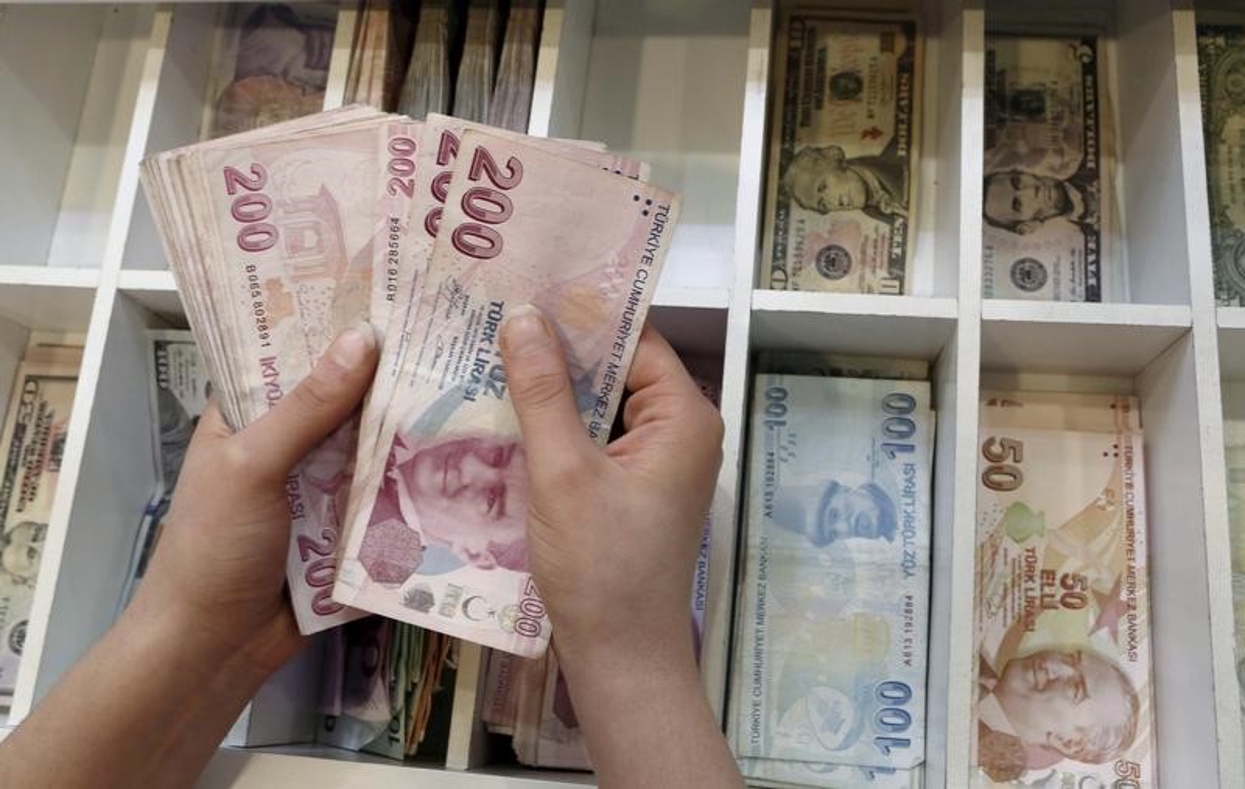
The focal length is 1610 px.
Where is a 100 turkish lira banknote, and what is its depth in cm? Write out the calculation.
Pixel: (833, 579)
Opposite edges: (827, 785), (845, 380)
Apparent size = √((845 - 827)² + (785 - 380)²) = 405 px
Actual size ≈ 15.8 cm
Depth = focal length · actual size / apparent size = 1610 · 15.8 / 405 = 62.8 cm
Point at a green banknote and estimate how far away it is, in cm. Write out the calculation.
Pixel: (842, 153)
Opposite edges: (836, 290), (848, 16)
Apparent size = √((848 - 836)² + (290 - 16)²) = 274 px
Actual size ≈ 12.0 cm
Depth = focal length · actual size / apparent size = 1610 · 12.0 / 274 = 70.5 cm
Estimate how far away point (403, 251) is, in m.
0.572
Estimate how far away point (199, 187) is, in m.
0.584
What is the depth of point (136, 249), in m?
0.667
